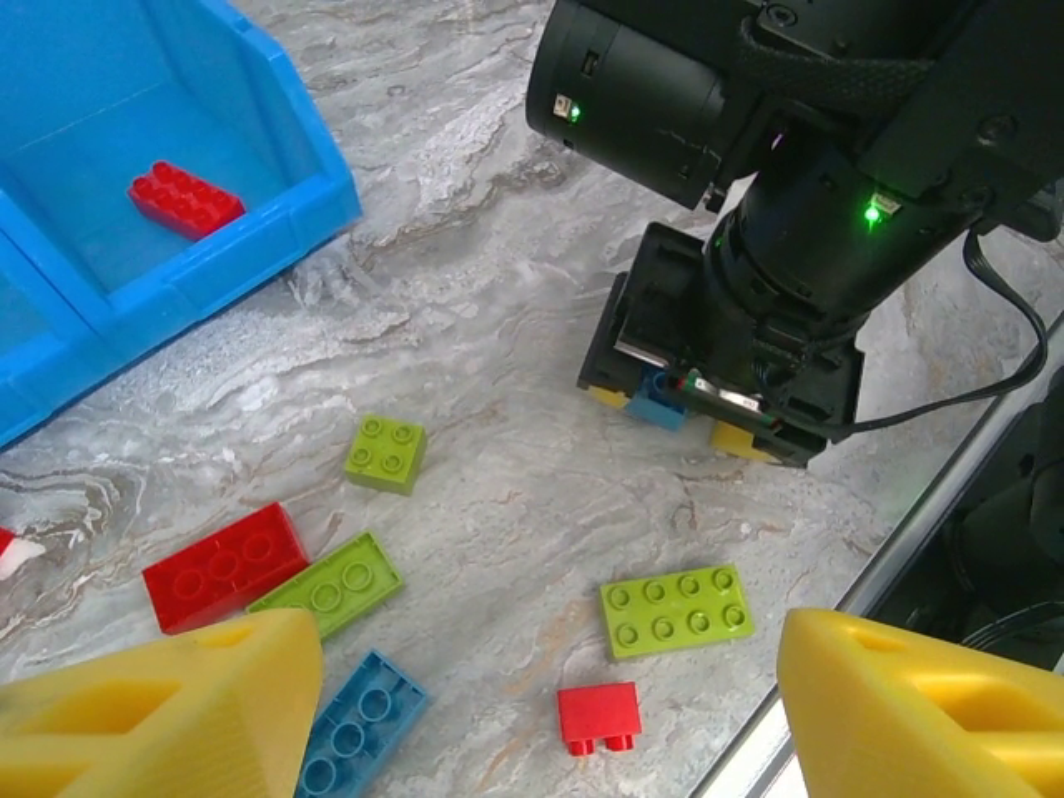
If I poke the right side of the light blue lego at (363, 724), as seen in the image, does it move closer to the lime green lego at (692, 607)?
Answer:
no
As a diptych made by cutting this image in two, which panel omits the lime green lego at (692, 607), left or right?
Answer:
left
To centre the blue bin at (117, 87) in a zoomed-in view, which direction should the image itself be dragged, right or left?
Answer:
right
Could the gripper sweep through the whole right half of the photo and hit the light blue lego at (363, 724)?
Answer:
no
